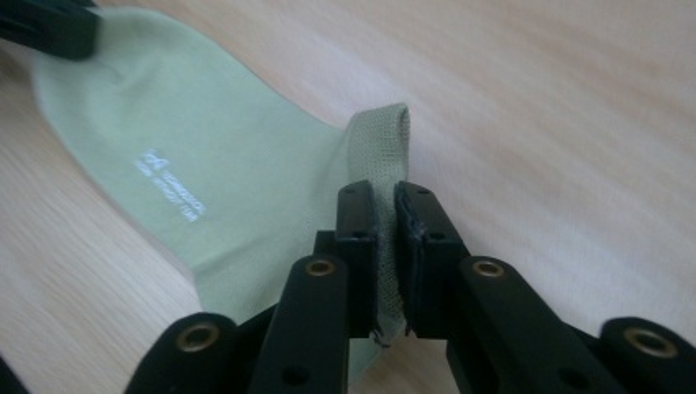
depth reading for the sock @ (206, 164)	140 millimeters
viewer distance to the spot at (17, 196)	150 millimeters
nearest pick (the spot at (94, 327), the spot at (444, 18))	the spot at (94, 327)
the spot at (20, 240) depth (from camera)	144 millimeters
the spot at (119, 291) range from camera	136 millimeters
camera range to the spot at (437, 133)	152 millimeters
